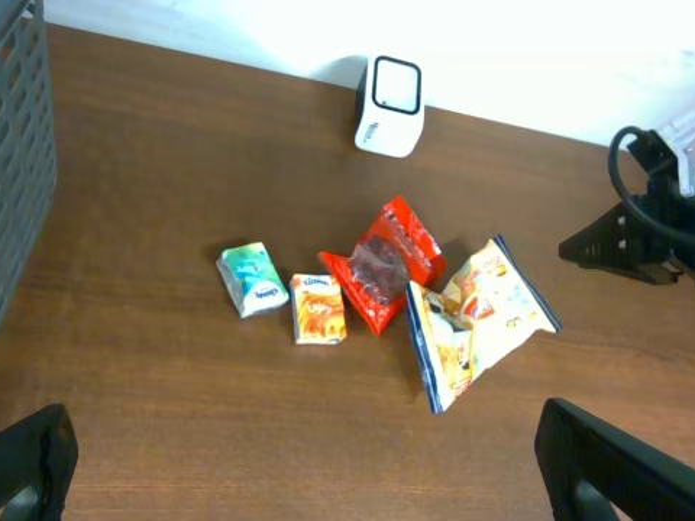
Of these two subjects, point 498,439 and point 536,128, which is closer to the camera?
point 498,439

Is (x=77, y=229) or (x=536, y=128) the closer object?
(x=77, y=229)

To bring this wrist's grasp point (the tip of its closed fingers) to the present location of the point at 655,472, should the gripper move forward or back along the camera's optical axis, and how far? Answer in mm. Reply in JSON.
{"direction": "back", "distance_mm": 23}

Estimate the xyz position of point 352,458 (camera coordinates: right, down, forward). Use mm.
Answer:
(4, 194, 463)

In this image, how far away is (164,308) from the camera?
1.549ft

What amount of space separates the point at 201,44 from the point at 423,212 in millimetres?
407

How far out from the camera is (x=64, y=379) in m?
0.41

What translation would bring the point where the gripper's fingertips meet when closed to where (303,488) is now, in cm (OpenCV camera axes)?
(-3.3, 17.8, 33.8)

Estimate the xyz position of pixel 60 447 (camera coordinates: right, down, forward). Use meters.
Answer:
(-0.055, 0.036, 0.086)

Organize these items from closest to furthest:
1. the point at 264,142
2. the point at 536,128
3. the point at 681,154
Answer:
the point at 681,154, the point at 264,142, the point at 536,128

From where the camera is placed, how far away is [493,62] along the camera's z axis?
74.3cm

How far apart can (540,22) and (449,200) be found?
0.932 ft

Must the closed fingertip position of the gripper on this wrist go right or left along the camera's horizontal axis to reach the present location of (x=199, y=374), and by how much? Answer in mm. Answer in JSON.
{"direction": "left", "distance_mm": 138}

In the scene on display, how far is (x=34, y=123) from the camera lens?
356 mm

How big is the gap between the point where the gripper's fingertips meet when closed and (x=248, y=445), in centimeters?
37.8

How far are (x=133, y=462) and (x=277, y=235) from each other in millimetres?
287

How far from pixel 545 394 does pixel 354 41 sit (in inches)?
21.50

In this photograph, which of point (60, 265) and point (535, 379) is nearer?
point (60, 265)

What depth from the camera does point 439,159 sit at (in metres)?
0.73

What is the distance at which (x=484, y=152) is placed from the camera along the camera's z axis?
77.9 centimetres

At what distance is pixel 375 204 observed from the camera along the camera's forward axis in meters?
0.64

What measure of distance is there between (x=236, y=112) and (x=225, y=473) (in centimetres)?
46.5

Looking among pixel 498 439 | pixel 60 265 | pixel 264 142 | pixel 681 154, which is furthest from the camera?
pixel 264 142

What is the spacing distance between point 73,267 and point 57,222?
59 millimetres

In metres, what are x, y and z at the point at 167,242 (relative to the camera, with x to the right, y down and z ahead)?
(-0.202, -0.020, 0.512)

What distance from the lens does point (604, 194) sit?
0.83 metres

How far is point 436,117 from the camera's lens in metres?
0.79
